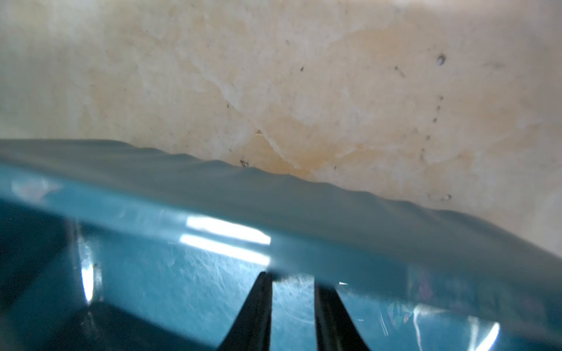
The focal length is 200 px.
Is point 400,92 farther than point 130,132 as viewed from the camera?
No

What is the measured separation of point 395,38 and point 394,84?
15 mm

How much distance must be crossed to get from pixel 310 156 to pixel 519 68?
0.264 feet

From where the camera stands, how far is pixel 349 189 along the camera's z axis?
0.087 m

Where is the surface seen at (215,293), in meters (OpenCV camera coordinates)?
(-0.040, 0.063, 0.108)

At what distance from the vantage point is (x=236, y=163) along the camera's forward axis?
9.4cm

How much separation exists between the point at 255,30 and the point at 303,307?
0.402 ft

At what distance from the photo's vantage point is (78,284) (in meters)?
0.126

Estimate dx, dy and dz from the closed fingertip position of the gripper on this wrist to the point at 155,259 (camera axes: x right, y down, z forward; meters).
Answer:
(-0.078, -0.003, 0.019)

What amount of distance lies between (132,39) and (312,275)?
0.428ft

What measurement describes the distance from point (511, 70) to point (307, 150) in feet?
0.257

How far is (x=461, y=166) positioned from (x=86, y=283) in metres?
0.218

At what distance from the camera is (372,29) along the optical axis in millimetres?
75

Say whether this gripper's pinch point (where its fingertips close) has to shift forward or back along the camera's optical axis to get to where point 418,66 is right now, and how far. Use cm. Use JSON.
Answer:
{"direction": "back", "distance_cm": 2.0}

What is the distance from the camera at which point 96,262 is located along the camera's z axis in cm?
12.4

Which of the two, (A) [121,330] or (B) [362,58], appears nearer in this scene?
(B) [362,58]

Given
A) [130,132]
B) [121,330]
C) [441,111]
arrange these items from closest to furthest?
[441,111], [130,132], [121,330]

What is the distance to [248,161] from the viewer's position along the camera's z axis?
9.3 centimetres

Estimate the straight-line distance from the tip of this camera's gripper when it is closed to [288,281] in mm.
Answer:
5

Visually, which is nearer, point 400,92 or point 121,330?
point 400,92

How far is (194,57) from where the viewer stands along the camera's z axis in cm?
8.7

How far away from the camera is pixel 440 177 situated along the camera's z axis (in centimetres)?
8.1

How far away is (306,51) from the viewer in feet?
0.261

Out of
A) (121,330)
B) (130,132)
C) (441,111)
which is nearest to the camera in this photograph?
(441,111)

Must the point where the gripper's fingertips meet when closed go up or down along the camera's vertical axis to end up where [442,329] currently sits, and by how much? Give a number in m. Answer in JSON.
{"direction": "down", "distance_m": 0.021}

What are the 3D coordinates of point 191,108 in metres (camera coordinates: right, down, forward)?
(-0.046, -0.028, 0.092)

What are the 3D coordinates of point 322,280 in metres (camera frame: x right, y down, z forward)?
(0.015, 0.045, 0.087)
